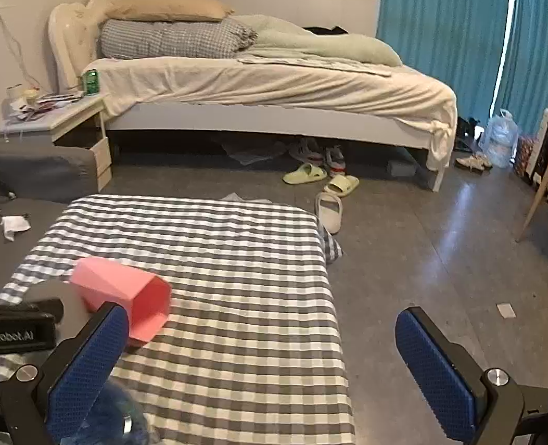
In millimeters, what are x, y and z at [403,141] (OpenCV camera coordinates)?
(668, -412, 1517)

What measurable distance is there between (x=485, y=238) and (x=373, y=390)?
3.520ft

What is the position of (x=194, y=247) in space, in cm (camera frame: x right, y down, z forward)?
(-10.1, 3.2, 39.7)

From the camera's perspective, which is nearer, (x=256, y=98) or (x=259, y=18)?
(x=256, y=98)

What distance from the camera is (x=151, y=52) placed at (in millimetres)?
1422

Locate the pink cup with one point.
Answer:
(123, 298)

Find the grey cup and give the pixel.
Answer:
(55,295)

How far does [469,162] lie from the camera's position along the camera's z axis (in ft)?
6.671

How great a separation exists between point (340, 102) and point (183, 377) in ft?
4.690

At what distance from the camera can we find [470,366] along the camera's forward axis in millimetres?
71

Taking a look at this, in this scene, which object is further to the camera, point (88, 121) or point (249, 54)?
point (249, 54)

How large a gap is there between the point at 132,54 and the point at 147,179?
69.4 centimetres

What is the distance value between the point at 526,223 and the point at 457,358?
1723 mm

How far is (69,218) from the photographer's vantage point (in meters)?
0.416

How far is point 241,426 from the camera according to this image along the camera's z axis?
21.8 cm

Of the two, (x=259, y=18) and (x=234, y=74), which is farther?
(x=259, y=18)

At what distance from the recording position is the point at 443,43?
2512mm

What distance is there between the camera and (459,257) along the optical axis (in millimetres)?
1225

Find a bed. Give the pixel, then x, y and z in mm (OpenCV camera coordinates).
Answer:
[264,87], at (-44, -631, 1405)

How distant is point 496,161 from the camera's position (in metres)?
2.209
